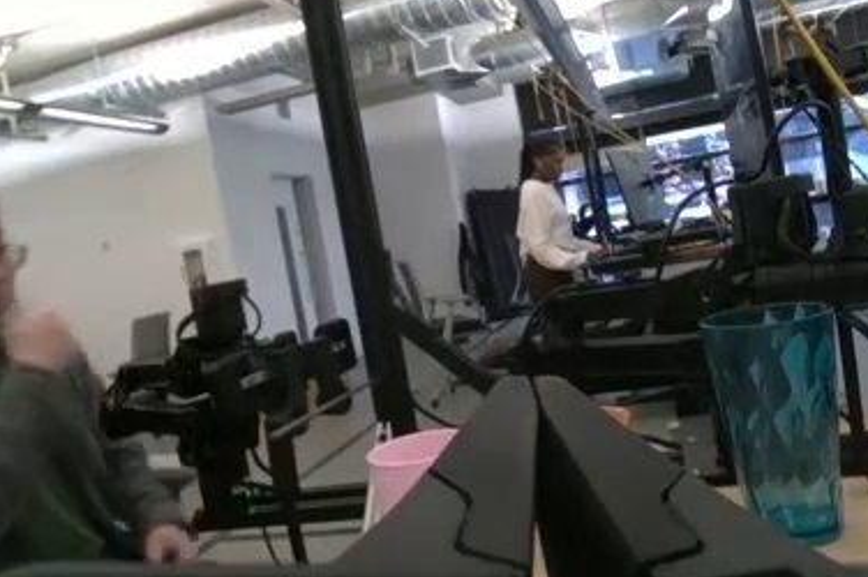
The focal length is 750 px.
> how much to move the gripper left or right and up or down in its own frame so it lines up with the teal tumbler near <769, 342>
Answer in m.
0.185 right, then 0.155 down
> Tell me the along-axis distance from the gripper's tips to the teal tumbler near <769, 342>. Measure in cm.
34.9
